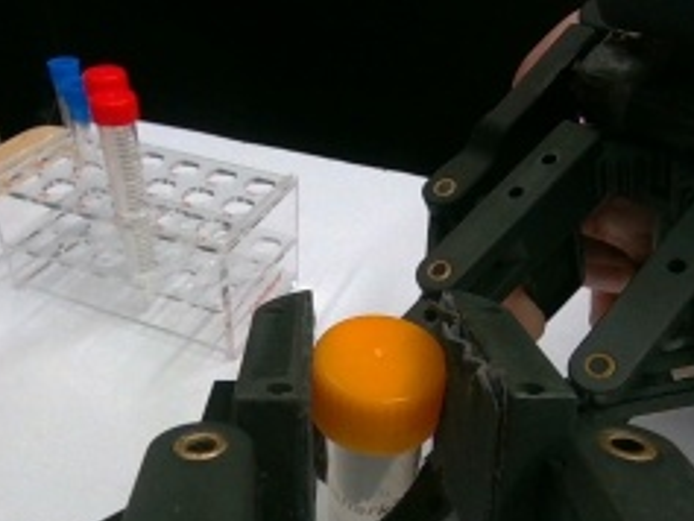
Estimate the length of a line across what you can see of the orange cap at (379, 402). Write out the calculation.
Physical size ≈ 2.2 cm
Edge pixels: (379, 317), (379, 455)
Size in the image = 455 - 317 = 138 px
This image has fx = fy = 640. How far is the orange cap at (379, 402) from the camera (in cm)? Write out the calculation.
Distance = focal length · physical size / size in the image = 640 · 2.2 / 138 = 10.2 cm
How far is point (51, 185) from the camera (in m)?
0.350
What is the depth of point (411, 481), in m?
0.112
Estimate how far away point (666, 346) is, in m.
0.109
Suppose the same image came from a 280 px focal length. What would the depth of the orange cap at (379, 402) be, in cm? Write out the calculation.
Distance = focal length · physical size / size in the image = 280 · 2.2 / 138 = 4.5 cm
